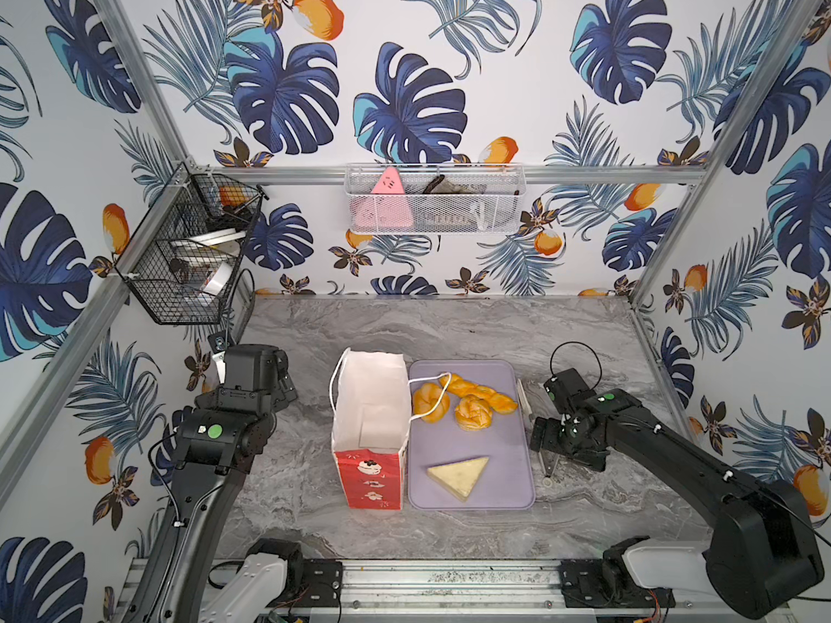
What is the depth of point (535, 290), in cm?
126.4
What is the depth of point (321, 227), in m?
1.091
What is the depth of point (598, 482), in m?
0.885
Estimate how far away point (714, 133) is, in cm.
89.3
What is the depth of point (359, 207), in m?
0.941
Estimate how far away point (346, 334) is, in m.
1.150
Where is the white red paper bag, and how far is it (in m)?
(370, 398), 0.915 m
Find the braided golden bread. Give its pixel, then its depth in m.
(472, 413), 0.944 m
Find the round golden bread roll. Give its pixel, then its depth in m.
(431, 404), 0.973 m
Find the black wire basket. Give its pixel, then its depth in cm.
(183, 261), 82.8 cm
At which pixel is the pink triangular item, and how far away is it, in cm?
(387, 208), 88.5 cm
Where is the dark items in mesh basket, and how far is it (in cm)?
(476, 218), 92.8 cm
